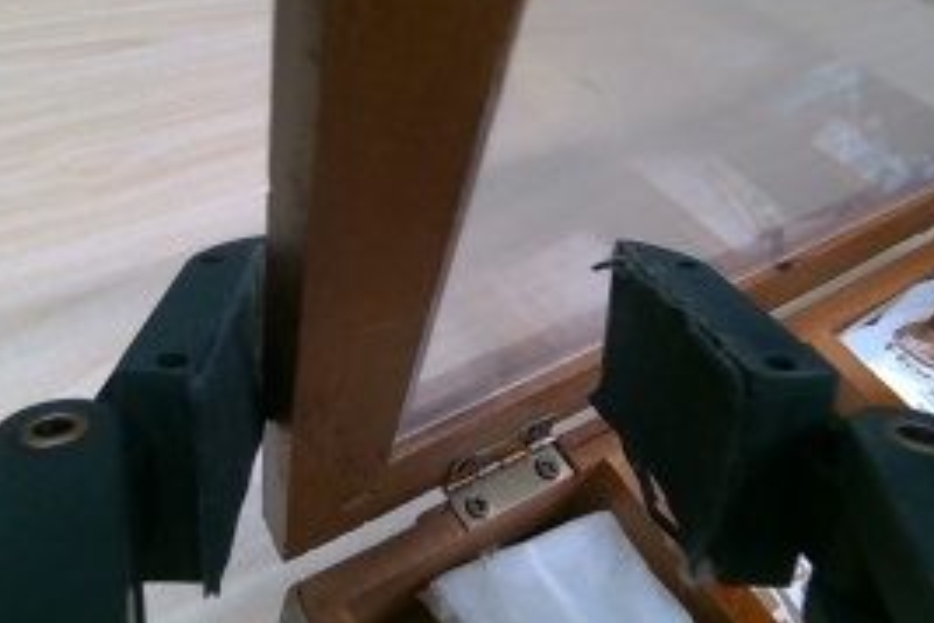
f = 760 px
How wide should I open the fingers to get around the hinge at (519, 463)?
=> 11 millimetres
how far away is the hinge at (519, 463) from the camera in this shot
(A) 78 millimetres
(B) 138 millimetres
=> B
